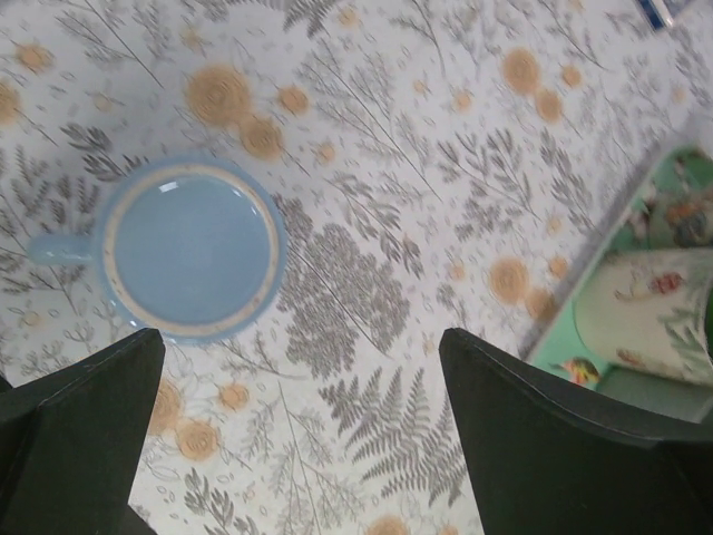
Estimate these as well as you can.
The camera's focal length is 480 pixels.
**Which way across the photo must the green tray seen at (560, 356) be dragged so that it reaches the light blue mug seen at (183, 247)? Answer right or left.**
Left.

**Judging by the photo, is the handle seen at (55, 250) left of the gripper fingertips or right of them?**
Left.

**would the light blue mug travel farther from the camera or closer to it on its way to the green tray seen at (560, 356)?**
Farther.

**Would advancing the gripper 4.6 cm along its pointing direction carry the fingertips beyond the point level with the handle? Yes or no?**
No.

